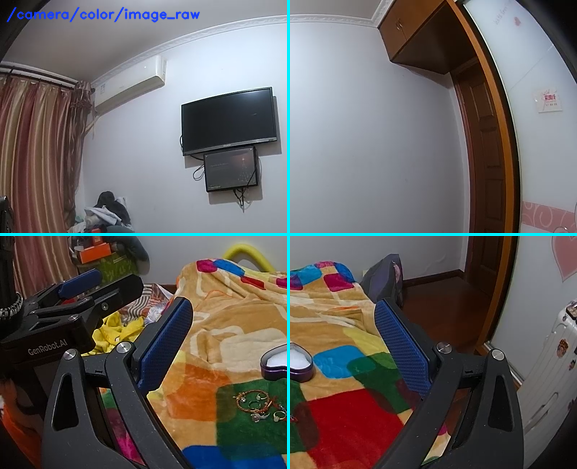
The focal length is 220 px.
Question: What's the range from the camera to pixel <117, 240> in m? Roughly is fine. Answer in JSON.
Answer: {"result_m": 1.5}

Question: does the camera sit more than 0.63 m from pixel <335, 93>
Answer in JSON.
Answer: {"result": true}

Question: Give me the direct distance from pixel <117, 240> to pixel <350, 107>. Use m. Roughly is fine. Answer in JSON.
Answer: {"result_m": 2.1}

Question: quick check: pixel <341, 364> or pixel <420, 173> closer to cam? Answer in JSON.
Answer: {"result": "pixel <341, 364>"}

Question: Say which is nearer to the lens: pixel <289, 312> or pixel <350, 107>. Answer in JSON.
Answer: {"result": "pixel <289, 312>"}

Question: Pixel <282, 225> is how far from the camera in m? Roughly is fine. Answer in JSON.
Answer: {"result_m": 1.7}

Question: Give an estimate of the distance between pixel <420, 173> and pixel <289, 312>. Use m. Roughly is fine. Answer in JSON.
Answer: {"result_m": 1.7}

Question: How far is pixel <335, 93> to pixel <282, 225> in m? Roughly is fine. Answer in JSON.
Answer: {"result_m": 1.1}

